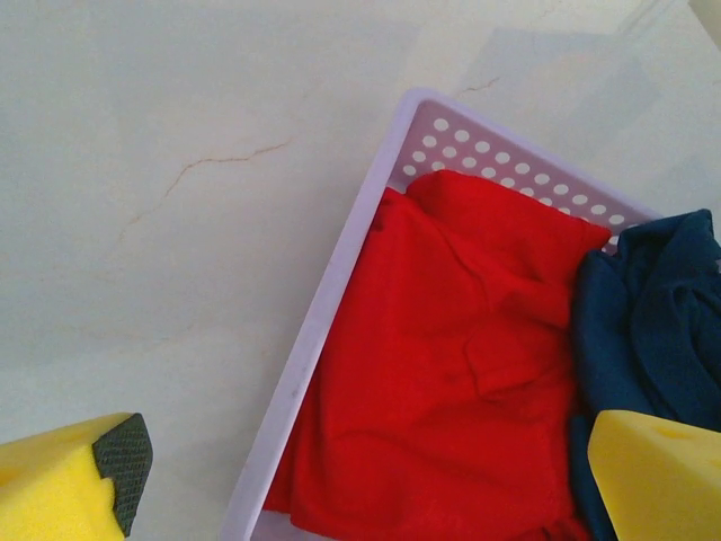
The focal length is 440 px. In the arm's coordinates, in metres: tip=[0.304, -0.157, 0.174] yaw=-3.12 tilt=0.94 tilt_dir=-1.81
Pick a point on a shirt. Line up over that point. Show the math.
Shirt: at (659, 328)
Where the gripper would land: (266, 463)
Gap right in the image ≈ 0.196 m
Gap up in the image ≈ 0.066 m
Image right, in the arm's axes = (cos(yaw), sin(yaw)) = (cos(-3.12), sin(-3.12)) = (-1.000, -0.022)
Image up, in the arm's axes = (-sin(yaw), cos(yaw)) = (0.022, -1.000)
Move = gap right · image right + gap up · image up = 0.196 · (-1.000, -0.022) + 0.066 · (0.022, -1.000) = (-0.195, -0.070) m
Goal = tip + move = (0.304, -0.157) + (-0.195, -0.070) = (0.109, -0.227) m
Distance to move = √((-0.195)² + (-0.070)²) = 0.207 m
Lined up already (within 0.02 m)? 0.207 ≥ 0.02, so no
